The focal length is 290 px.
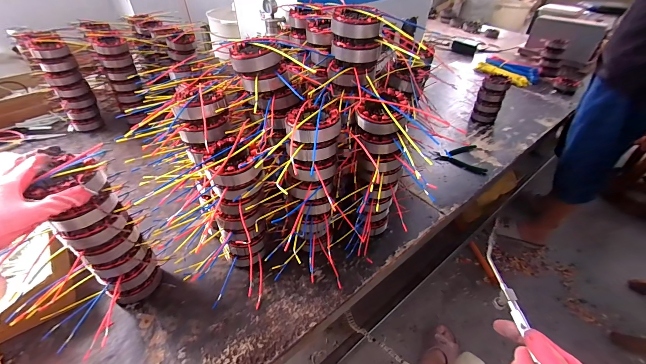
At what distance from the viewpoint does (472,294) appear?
113.4cm

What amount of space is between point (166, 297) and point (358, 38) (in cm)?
58.2

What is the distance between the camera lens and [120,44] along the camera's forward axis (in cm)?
84.0

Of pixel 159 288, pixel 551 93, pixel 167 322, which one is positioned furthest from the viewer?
pixel 551 93

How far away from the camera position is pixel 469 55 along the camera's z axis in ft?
4.889

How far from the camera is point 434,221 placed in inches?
26.78

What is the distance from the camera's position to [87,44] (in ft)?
2.854

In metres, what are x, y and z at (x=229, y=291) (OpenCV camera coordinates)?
(-0.175, 0.205, 0.547)

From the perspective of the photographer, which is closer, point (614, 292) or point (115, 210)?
point (115, 210)

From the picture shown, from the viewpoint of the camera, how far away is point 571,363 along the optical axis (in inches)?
11.79

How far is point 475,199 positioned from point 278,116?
1.031 meters

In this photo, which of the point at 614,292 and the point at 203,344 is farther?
the point at 614,292

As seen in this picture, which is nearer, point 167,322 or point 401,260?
point 167,322

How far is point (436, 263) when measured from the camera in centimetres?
112.8

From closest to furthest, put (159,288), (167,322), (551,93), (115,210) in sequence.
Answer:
(115,210) → (167,322) → (159,288) → (551,93)

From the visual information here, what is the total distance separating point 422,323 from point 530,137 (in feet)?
2.381

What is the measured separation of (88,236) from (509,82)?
1119 mm

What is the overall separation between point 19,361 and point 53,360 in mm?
42

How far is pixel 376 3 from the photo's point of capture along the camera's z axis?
4.109ft

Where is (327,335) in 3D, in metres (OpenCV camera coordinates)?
(0.015, 0.525, 0.996)

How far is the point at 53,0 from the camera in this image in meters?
1.492

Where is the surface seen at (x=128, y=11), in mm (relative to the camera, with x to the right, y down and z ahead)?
(-873, -766, 1306)

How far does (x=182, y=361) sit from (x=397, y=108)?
20.65 inches
